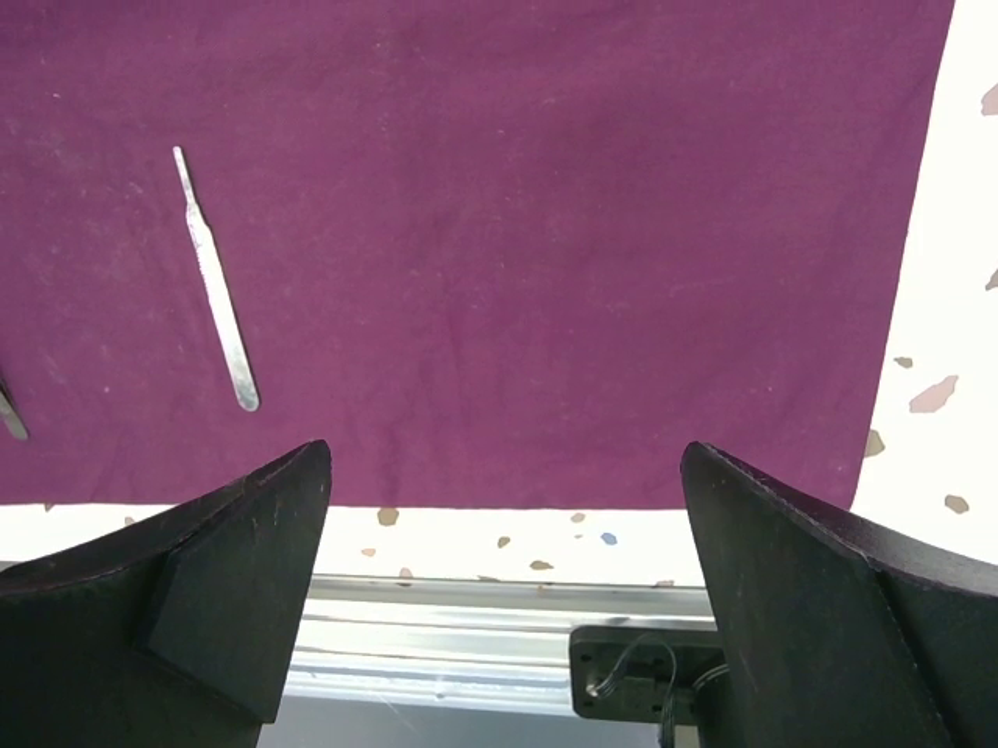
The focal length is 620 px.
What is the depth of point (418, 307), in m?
0.270
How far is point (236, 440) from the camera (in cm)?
31.9
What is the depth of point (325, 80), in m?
0.230
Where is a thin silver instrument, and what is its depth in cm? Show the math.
Position in the image: (220, 303)
Edge pixels: (176, 146), (250, 410)
Span in the image = √((250 - 176)² + (410 - 146)²) = 274 px
Physical span ≈ 12.5 cm
Depth = focal length × physical span / span in the image = 620 × 12.5 / 274 = 28.3 cm
